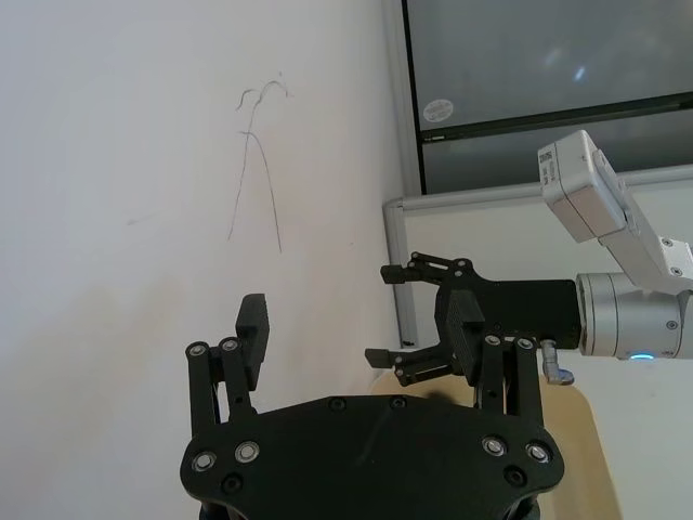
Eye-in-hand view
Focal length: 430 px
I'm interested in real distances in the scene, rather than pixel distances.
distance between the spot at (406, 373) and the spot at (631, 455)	74.9cm
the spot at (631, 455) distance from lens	78.7cm
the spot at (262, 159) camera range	33.4cm
